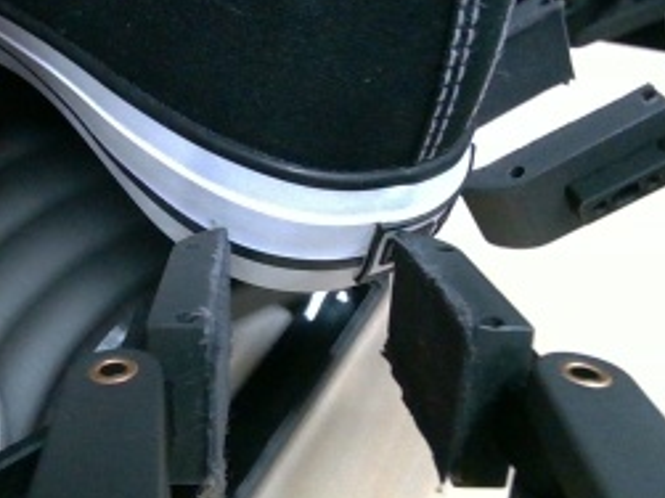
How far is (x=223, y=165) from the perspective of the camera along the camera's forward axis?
118 mm

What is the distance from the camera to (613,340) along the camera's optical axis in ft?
0.883

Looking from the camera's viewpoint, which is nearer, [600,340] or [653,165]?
[653,165]

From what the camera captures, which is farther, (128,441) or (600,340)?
(600,340)

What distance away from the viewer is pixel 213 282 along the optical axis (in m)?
0.081

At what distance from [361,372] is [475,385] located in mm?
188

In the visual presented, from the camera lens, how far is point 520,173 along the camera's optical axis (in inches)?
4.69

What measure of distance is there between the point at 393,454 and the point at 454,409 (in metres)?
0.169

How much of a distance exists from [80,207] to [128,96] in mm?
55

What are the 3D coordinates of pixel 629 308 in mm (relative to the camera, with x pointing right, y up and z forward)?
(134, -27, 280)

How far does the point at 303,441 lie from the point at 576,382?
185 millimetres

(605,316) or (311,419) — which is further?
(605,316)

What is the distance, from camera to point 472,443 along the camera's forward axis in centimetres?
7.7

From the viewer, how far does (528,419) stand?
0.072 meters

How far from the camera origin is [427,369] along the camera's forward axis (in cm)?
8.4

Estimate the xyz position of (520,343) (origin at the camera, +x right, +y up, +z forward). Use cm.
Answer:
(2.2, -1.1, 7.2)

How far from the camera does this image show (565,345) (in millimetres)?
267

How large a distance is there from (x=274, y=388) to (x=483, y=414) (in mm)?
177

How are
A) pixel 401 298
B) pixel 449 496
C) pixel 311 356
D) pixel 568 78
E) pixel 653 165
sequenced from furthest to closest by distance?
pixel 311 356 → pixel 449 496 → pixel 568 78 → pixel 653 165 → pixel 401 298

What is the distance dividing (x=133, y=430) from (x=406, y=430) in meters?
0.199

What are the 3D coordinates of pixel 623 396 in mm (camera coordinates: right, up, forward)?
(31, -16, 66)

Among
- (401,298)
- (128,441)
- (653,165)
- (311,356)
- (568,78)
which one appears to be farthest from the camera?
(311,356)

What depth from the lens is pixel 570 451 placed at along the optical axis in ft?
0.195
